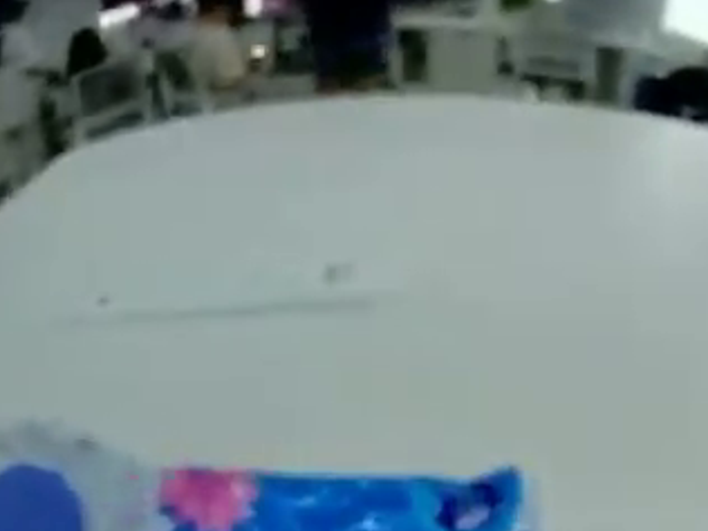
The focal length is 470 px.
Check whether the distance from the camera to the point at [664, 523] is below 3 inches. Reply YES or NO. NO
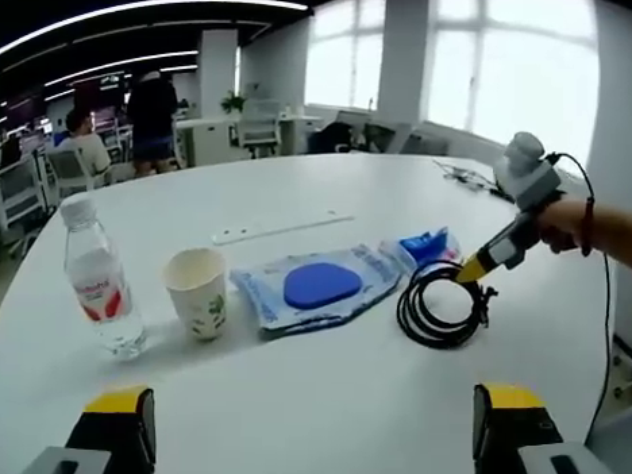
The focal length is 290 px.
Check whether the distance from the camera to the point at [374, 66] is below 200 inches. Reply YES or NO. YES
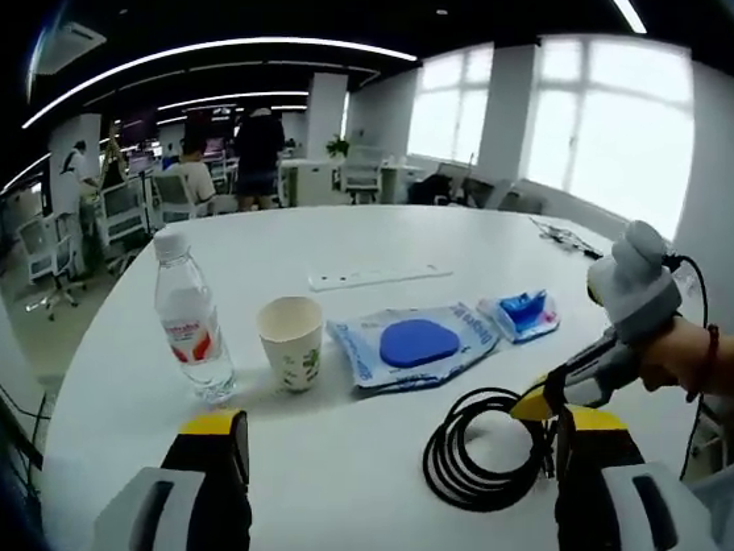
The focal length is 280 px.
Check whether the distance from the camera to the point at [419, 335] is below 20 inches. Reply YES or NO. YES
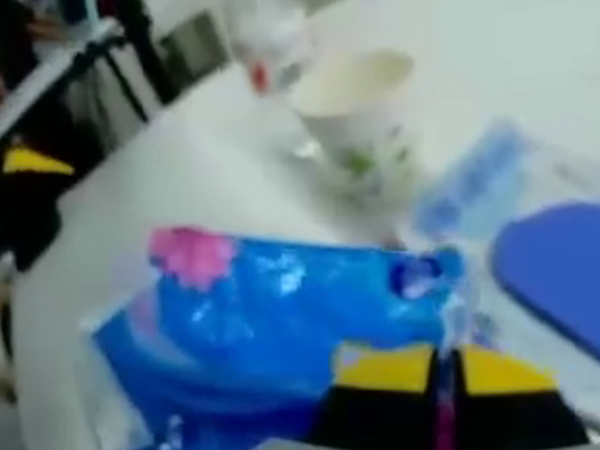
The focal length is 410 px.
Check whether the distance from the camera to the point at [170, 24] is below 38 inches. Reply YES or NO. NO
